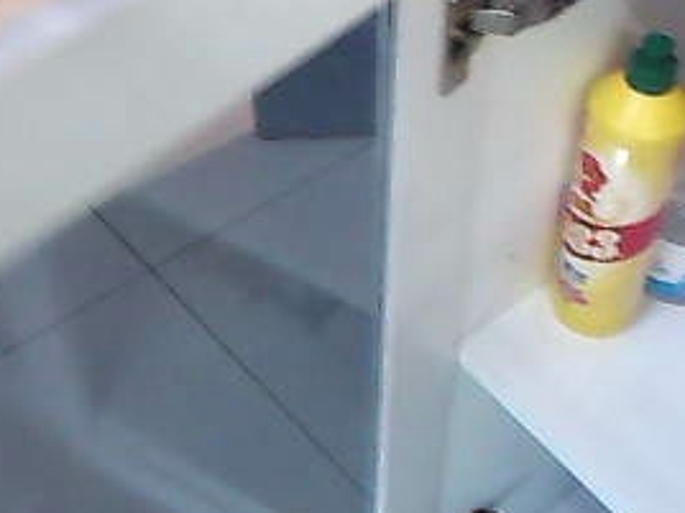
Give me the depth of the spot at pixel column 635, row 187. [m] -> 0.665
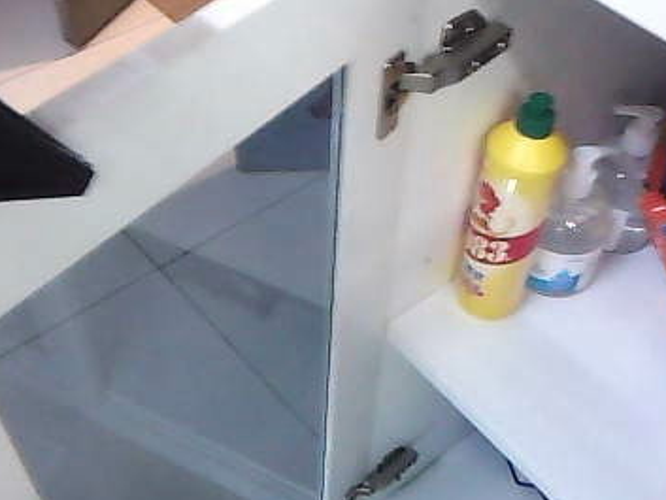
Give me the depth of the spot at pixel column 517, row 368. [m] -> 0.742
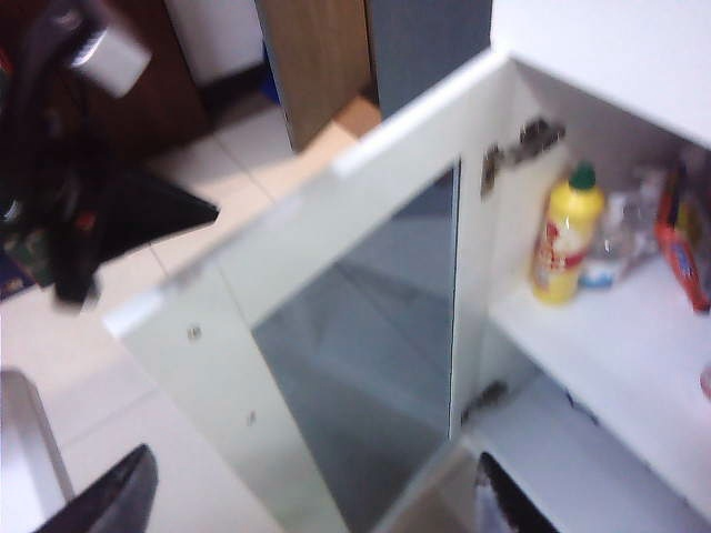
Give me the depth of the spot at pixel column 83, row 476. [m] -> 1.156
